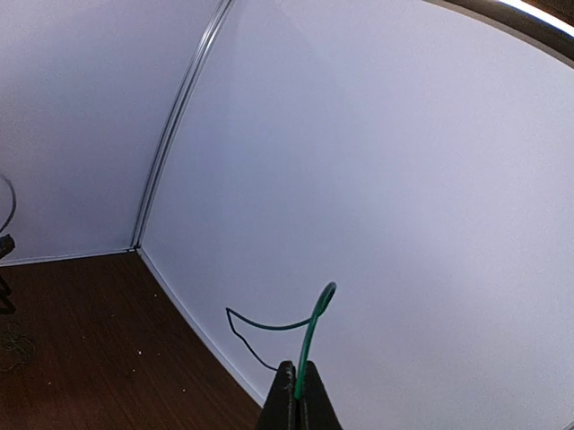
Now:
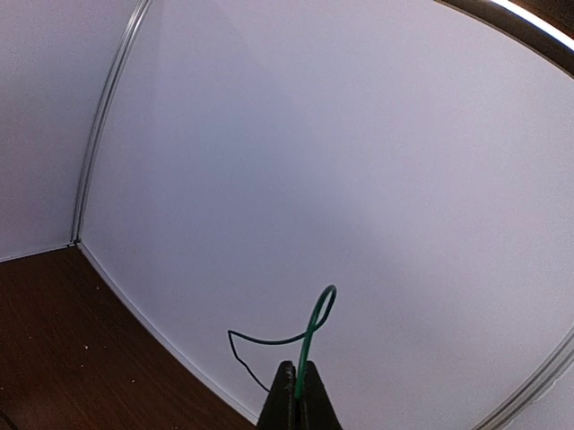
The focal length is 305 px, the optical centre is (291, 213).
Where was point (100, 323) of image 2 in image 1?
[155, 330]
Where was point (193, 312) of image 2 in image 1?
[252, 328]
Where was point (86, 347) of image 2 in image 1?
[140, 352]
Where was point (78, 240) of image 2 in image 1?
[138, 246]
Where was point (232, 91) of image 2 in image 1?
[310, 114]
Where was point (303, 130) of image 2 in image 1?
[382, 159]
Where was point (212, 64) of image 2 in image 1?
[289, 84]
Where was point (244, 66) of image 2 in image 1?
[323, 90]
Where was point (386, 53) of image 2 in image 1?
[465, 86]
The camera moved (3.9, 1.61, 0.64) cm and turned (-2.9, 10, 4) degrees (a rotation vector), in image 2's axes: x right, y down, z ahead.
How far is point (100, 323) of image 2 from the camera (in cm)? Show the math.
Match in image 1: (155, 330)
Lens distortion: too large to triangulate
Depth by eye ~ 63.5 cm
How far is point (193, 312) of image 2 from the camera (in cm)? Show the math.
Match in image 1: (252, 328)
Lens distortion: too large to triangulate
Depth by eye ~ 66.4 cm
